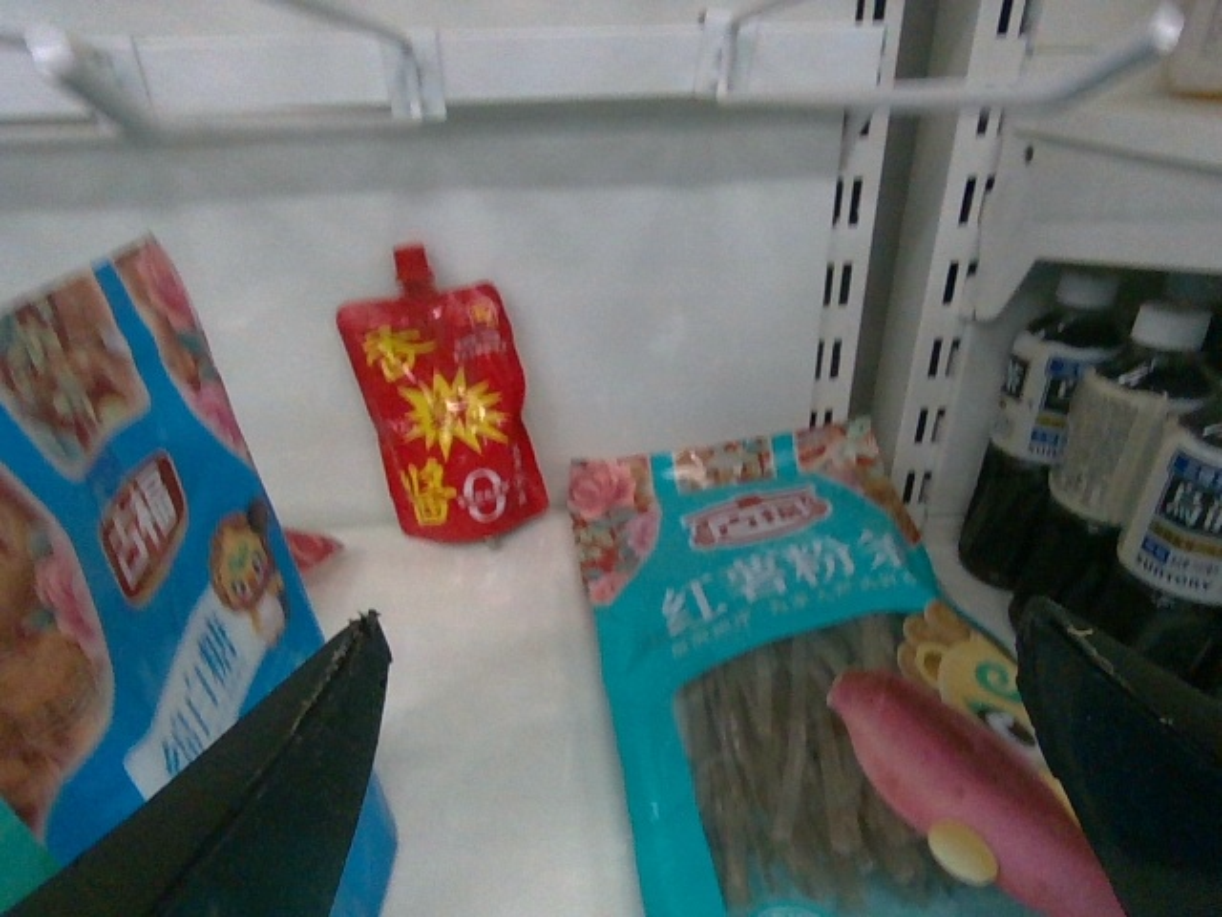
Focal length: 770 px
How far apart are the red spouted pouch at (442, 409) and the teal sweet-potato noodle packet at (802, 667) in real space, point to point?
Around 0.252 metres.
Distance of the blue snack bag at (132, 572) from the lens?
Around 0.184 metres.
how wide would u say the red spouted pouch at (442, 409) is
Around 0.092 metres.
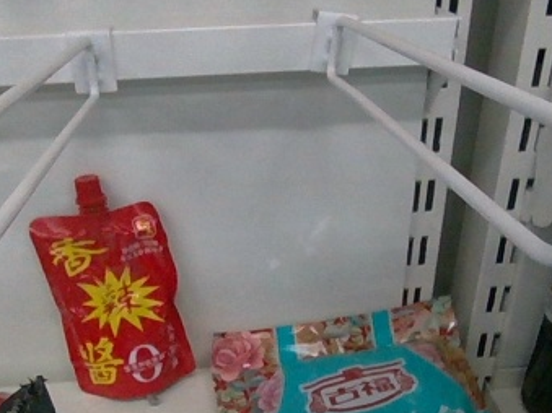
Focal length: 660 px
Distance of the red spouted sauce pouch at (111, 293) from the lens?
Around 0.483 metres.
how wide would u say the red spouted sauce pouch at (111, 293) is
Around 0.091 metres.
